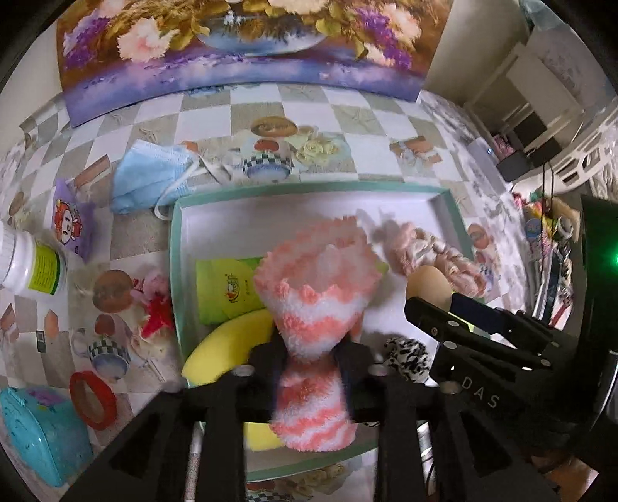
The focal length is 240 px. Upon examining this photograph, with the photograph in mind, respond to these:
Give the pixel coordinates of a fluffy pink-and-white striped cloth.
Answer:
(319, 294)

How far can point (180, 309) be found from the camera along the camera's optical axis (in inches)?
5.87

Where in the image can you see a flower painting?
[240, 46]

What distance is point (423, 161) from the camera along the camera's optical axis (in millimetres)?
280

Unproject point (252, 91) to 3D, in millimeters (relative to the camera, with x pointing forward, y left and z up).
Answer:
(248, 74, 233)

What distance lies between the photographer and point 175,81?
209 mm

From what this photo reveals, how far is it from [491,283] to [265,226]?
1.003 feet

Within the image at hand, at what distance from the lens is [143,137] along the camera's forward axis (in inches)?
7.85

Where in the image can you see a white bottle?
(31, 263)

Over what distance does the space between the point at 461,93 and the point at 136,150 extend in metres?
0.68

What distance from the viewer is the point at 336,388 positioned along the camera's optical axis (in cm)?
9.2

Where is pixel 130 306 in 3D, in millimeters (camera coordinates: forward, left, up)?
(161, 154, -36)

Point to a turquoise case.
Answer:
[35,436]

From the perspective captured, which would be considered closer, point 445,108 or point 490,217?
point 490,217

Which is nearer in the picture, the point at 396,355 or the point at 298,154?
the point at 396,355

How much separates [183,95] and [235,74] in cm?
7.7

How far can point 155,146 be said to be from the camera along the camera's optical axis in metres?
0.18

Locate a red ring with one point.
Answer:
(93, 400)

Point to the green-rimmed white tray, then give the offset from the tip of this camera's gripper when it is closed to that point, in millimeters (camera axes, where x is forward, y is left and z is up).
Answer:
(309, 189), offset (72, -2, 102)

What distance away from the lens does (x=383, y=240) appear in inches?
8.91

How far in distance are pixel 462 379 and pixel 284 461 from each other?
16.4 centimetres

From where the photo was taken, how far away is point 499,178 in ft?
1.00

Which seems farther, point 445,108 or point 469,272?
point 445,108
